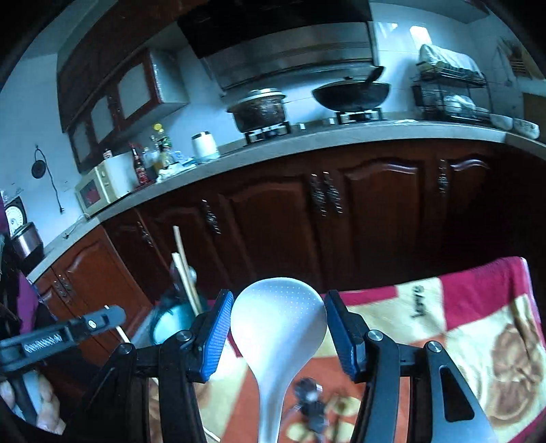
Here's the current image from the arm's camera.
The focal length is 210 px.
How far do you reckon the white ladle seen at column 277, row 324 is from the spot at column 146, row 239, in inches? 39.8
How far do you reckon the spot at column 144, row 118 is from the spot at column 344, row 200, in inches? 46.4
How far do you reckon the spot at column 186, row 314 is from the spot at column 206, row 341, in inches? 12.2
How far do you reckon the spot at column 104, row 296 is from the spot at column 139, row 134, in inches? 45.1
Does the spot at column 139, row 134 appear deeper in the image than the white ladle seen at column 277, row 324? yep
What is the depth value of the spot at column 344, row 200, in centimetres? 65.1
